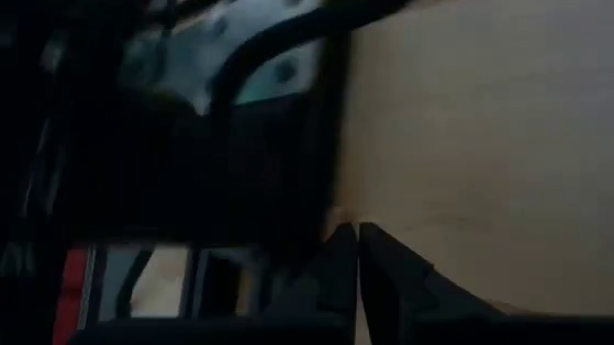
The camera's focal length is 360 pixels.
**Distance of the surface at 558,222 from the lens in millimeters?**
79 mm

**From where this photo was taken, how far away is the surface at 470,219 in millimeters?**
92 mm

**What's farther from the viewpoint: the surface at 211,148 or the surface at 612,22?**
the surface at 211,148

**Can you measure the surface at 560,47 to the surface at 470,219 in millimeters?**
46 mm

